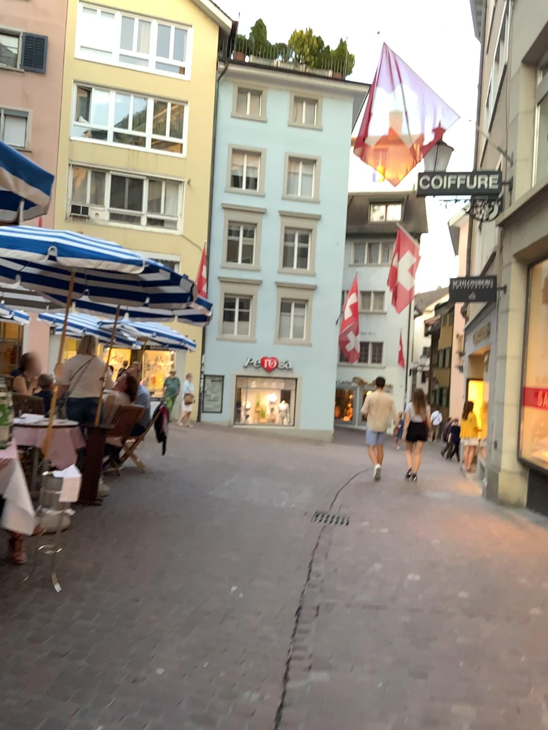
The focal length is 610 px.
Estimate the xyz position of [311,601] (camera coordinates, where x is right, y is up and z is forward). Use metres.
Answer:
(0.24, -1.56, 3.88)

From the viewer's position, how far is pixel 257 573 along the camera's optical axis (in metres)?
4.33

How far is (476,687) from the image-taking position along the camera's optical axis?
112 inches

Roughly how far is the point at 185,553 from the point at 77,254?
2.33m

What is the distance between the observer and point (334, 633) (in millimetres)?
3408

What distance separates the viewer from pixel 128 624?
322cm

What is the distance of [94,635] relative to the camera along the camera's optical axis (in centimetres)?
305

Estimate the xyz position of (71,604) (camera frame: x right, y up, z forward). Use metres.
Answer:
(-1.12, -1.38, 3.40)

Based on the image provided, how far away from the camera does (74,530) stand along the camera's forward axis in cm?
487

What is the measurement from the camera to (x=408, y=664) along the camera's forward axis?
3.06m

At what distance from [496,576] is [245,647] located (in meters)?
2.28

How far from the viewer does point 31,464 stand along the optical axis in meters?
3.50

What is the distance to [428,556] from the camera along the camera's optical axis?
496 cm

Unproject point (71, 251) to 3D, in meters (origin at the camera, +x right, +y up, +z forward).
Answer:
(-1.37, 0.72, 4.16)
